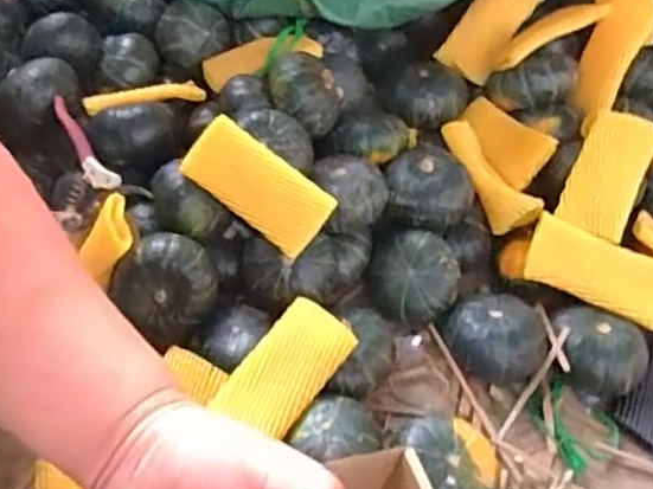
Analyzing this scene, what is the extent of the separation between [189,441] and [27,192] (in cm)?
14.1

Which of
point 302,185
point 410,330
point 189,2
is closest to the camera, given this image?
point 302,185

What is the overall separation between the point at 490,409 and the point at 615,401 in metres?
0.12

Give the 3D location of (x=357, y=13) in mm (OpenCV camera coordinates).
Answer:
(39, -294, 894)

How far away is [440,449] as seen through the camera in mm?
630

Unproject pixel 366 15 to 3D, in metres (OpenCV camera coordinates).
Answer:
(0.051, -0.291, 0.897)

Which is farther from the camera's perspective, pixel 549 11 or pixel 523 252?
pixel 549 11

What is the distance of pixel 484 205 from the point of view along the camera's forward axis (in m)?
0.81

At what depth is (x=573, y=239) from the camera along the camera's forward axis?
0.77 meters

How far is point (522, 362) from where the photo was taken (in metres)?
0.72

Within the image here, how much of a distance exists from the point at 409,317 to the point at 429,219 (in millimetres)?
106

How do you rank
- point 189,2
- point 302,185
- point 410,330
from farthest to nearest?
point 189,2 > point 410,330 > point 302,185

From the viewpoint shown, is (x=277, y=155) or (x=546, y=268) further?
(x=546, y=268)

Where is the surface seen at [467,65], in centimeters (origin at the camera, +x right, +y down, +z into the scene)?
(18.1, -23.2, 92.9)

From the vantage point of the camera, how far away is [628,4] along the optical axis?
2.865ft

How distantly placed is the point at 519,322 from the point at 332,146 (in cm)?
27.3

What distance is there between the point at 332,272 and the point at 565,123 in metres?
0.36

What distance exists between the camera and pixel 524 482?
0.68 metres

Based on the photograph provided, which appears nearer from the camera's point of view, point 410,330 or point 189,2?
point 410,330

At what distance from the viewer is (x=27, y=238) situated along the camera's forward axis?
0.31 meters

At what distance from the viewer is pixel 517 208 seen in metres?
0.80

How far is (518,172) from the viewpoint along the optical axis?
2.802 feet

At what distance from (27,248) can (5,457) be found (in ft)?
1.23
